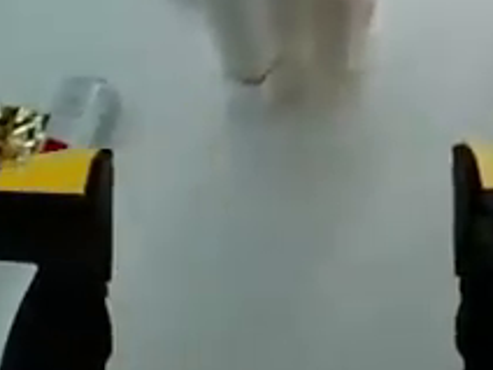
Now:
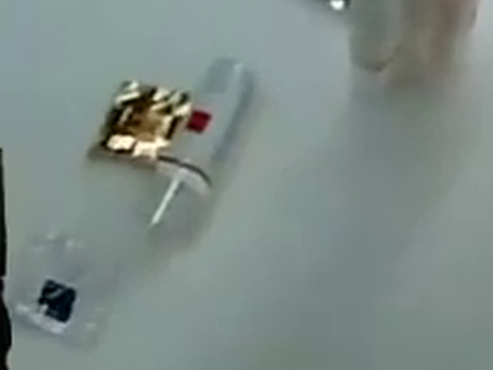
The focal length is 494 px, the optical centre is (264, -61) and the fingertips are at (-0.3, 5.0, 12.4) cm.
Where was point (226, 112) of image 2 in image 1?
[84, 139]
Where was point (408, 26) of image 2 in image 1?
[284, 30]
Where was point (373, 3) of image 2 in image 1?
[228, 0]
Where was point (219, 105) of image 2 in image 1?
[76, 131]
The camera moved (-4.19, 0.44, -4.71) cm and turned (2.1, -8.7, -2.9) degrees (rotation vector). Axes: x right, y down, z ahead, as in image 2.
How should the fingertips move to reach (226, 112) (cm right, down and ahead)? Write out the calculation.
In image 1: (84, 139)
Lens distortion: too large to triangulate
Depth ≈ 28.5 cm
Right of the camera ≈ -2.3 cm
Down from the camera ≈ 10.5 cm
From the fingertips = (right, down, depth) - fingertips = (-2.3, 10.5, 28.5) - (-0.3, 5.0, 12.4) = (-2.0, 5.5, 16.1) cm
Is that point where the fingertips would close? no
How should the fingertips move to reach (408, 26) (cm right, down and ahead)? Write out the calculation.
In image 1: (284, 30)
Lens distortion: too large to triangulate
Depth ≈ 28.9 cm
Right of the camera ≈ 8.8 cm
Down from the camera ≈ 5.3 cm
From the fingertips = (right, down, depth) - fingertips = (8.8, 5.3, 28.9) - (-0.3, 5.0, 12.4) = (9.1, 0.3, 16.5) cm
Is that point where the fingertips would close? no
